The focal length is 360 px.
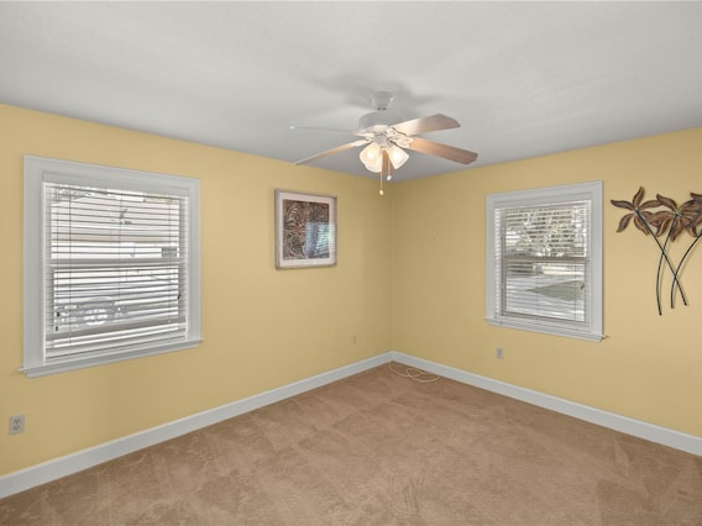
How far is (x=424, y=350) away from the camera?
448cm

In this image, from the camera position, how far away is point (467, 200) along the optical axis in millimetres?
3974

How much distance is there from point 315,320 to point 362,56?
9.50 feet

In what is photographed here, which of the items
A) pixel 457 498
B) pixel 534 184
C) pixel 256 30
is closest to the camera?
pixel 256 30

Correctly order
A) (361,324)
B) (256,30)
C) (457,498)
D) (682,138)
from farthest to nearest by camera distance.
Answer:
1. (361,324)
2. (682,138)
3. (457,498)
4. (256,30)

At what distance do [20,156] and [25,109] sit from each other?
30cm

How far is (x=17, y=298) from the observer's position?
7.84 ft

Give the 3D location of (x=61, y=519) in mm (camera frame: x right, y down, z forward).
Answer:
(-1649, 1466, 2136)

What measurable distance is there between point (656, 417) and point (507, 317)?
4.62 feet

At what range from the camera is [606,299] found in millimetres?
3030

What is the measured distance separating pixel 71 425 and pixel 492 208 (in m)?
4.01

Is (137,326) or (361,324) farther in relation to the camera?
(361,324)

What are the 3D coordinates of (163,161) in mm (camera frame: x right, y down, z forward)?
(-1490, -815, 2954)

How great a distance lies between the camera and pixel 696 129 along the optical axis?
2.55m

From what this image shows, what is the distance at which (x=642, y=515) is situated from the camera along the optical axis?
2001 millimetres

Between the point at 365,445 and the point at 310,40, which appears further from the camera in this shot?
the point at 365,445

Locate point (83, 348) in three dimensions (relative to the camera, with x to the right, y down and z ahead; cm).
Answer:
(-189, 61, 265)

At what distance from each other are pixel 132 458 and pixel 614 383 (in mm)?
3892

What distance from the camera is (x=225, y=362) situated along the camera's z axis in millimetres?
3342

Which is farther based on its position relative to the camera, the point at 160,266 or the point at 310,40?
the point at 160,266

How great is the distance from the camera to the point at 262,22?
146 cm

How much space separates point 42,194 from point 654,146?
14.6 feet

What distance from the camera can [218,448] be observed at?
2828 mm
